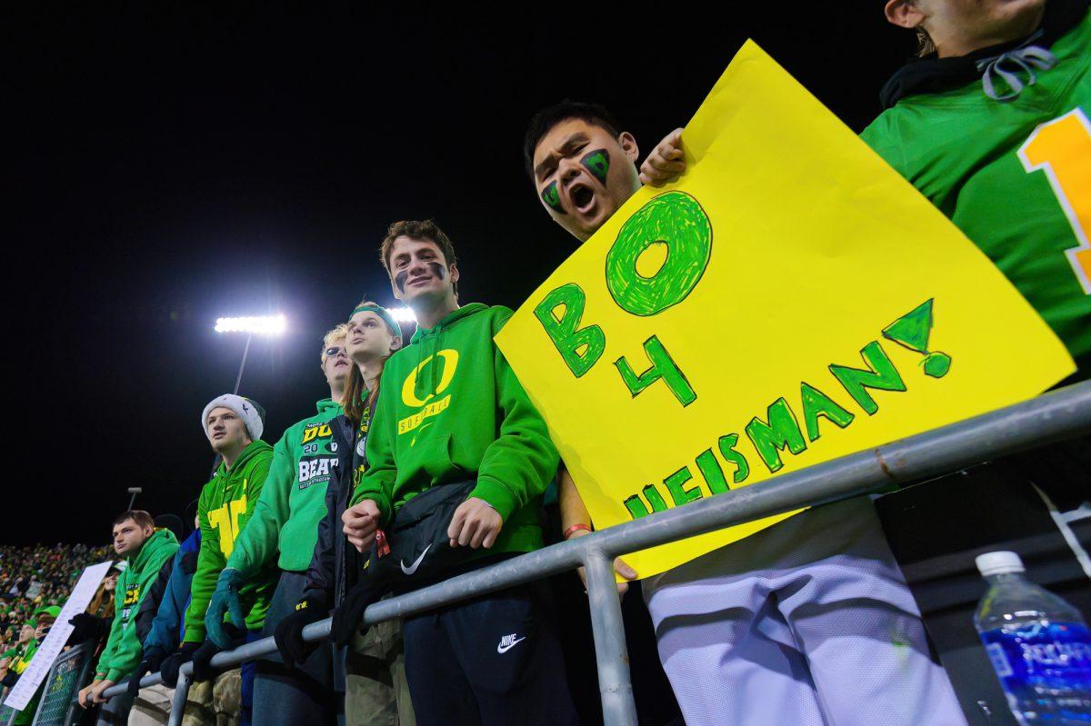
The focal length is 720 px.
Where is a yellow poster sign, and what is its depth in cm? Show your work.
Location: (763, 316)
Endpoints: (531, 394), (972, 246)
Span in the image = sqrt((972 - 531)**2 + (394 - 246)**2) = 465 px
Real span ~ 66.6 cm
Depth = focal length * real span / span in the image = 720 * 66.6 / 465 = 103.1 cm
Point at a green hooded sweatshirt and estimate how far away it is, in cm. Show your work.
Location: (459, 427)
Endpoints: (420, 327), (509, 550)
Span in the image = sqrt((509 - 420)**2 + (550 - 327)**2) = 240 px
Real span ~ 52.7 cm
Depth = focal length * real span / span in the image = 720 * 52.7 / 240 = 158.1 cm
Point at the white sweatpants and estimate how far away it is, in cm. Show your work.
Location: (798, 631)
Endpoints: (648, 609), (927, 648)
Span in the image = sqrt((927 - 648)**2 + (648 - 609)**2) = 282 px
Real span ~ 38.3 cm
Depth = focal length * real span / span in the image = 720 * 38.3 / 282 = 97.8 cm
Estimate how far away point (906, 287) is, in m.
0.916
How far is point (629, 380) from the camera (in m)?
1.149
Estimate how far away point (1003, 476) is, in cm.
91.8
